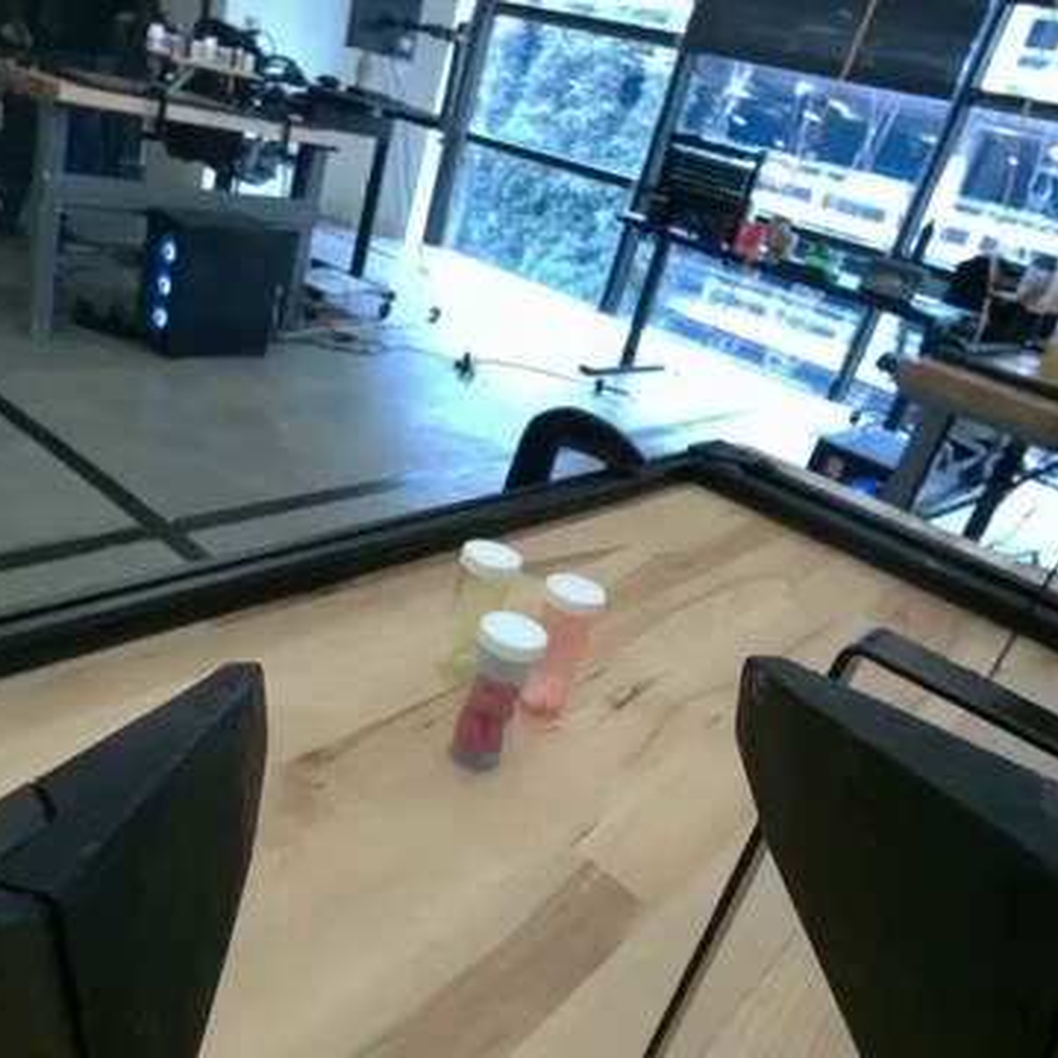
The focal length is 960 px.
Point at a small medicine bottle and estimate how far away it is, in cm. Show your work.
Position in the image: (571, 592)
Endpoints: (550, 719), (579, 578)
Size in pixels = √((579 - 550)² + (719 - 578)²) = 144 px
True size ≈ 6.7 cm
Depth = focal length · true size / size in pixels = 960 · 6.7 / 144 = 44.7 cm
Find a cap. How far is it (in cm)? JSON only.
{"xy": [512, 636], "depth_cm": 36.5}
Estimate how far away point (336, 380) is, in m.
3.135
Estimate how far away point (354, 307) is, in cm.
392.6
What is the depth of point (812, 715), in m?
0.089
